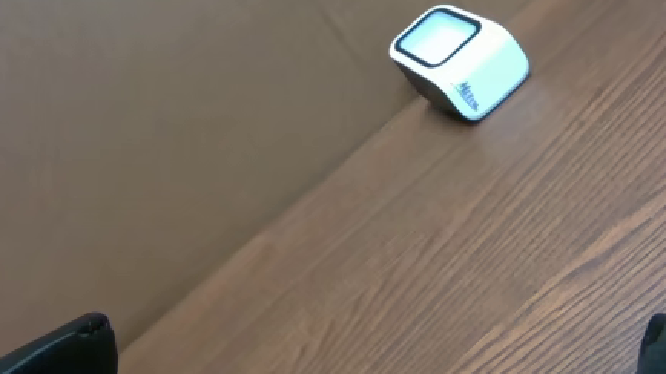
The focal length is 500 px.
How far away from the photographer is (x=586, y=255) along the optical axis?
289 millimetres

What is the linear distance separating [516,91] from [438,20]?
0.384ft

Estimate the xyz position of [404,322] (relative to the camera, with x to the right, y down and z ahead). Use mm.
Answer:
(51, 96, 354)

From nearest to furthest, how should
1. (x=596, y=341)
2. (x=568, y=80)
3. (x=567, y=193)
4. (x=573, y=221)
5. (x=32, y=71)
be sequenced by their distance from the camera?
(x=596, y=341), (x=573, y=221), (x=567, y=193), (x=568, y=80), (x=32, y=71)

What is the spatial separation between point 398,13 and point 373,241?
306 mm

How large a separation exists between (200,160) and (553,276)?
0.45 m

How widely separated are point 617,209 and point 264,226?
44.7cm

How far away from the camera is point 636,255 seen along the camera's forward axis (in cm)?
26.7

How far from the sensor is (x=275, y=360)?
425 mm

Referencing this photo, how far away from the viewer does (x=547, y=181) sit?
1.174 feet

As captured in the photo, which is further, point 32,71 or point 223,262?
point 223,262

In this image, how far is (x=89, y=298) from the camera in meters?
0.66

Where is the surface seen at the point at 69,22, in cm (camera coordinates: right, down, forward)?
(-28.2, -17.8, 54.6)

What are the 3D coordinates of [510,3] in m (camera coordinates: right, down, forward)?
(0.231, -0.239, 0.624)

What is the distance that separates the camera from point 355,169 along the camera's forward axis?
0.60 meters

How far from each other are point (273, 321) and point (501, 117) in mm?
288

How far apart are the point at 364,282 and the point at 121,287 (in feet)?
1.26

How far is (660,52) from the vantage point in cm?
37.4

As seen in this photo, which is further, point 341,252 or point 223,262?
point 223,262

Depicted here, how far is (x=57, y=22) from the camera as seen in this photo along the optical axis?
0.54 meters

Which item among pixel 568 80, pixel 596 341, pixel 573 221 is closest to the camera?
pixel 596 341

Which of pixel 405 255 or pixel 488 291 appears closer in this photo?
pixel 488 291

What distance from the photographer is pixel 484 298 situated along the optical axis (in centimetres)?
32.0
